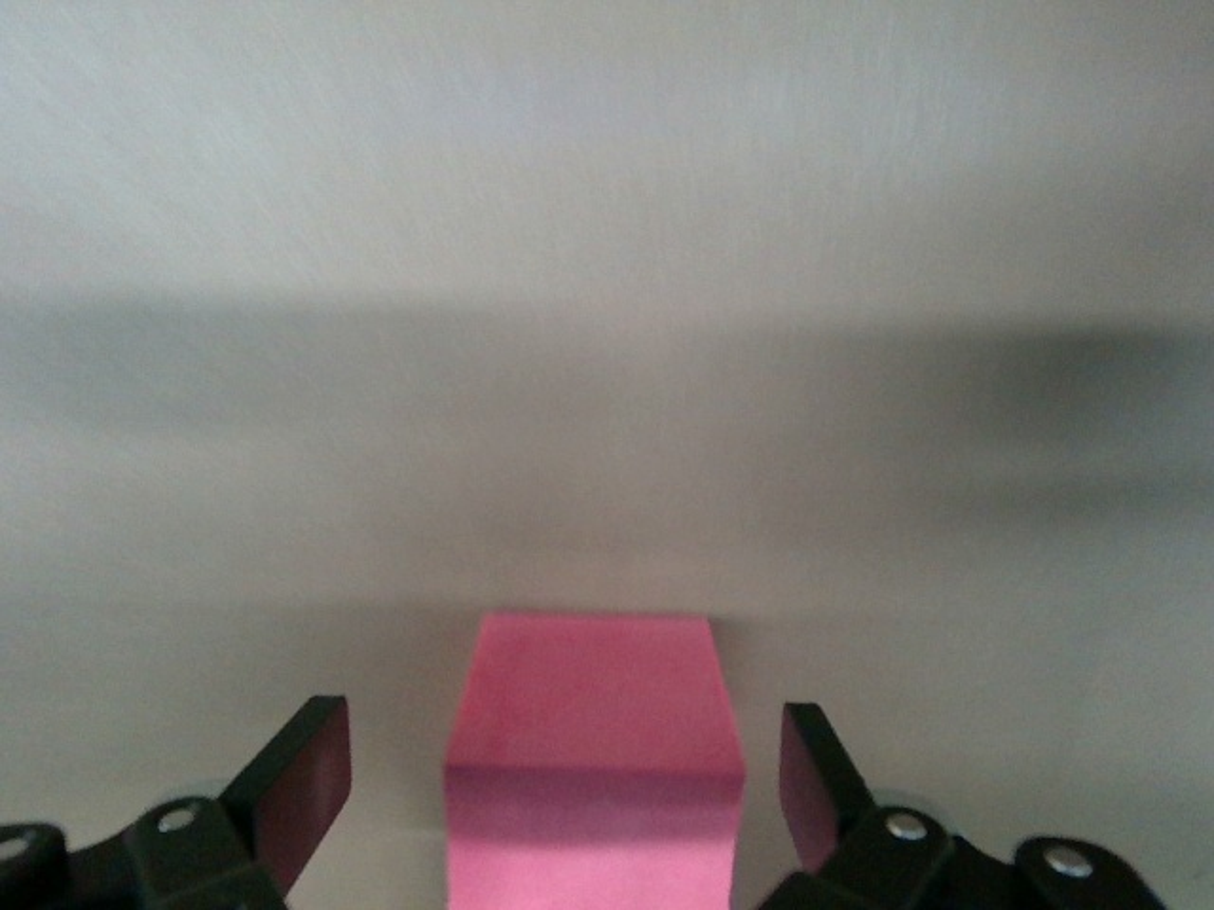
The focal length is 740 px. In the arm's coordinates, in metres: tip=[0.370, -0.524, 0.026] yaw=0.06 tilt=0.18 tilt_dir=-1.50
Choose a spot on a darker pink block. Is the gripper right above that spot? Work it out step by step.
Darker pink block: pixel (590, 761)
Spot straight below the gripper: (566, 740)
Gap right in the picture ≈ 0.007 m
Gap up in the picture ≈ 0.010 m (measured in the arm's xy plane; from this camera angle, the point appears below the landing spot)
Picture right, in the arm's axes = (cos(yaw), sin(yaw)) = (cos(0.06), sin(0.06)) = (0.998, 0.060)
Picture up, in the arm's axes = (-sin(yaw), cos(yaw)) = (-0.060, 0.998)
Move = gap right * picture right + gap up * picture up = 0.007 * (0.998, 0.060) + 0.010 * (-0.060, 0.998) = (0.006, 0.010) m
Target = tip + move = (0.370, -0.524) + (0.006, 0.010) = (0.376, -0.514) m
Length of the move = sqrt(0.006^2 + 0.010^2) = 0.012 m
Lined up (within 0.02 m)? 0.012 < 0.02, so yes
